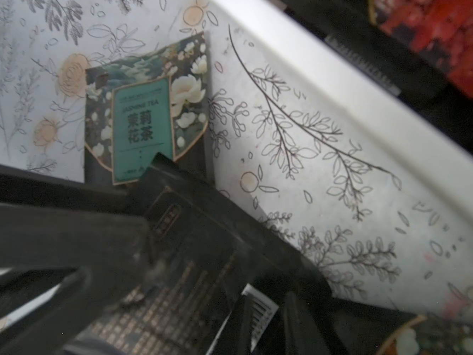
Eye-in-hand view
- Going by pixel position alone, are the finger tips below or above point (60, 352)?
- The finger tips appear above point (60, 352) in the image.
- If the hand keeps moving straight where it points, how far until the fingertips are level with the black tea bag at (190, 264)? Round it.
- 1 cm ahead.
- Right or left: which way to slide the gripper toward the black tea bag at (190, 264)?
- Pretty sure it's left.
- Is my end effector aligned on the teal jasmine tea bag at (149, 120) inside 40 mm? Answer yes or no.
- No
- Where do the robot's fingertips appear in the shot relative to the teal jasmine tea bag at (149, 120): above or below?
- In the shot, the robot's fingertips are below the teal jasmine tea bag at (149, 120).
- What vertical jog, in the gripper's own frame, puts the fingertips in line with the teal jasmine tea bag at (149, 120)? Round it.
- Shift 5 cm up.
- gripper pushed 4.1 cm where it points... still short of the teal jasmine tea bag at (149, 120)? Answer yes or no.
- Yes
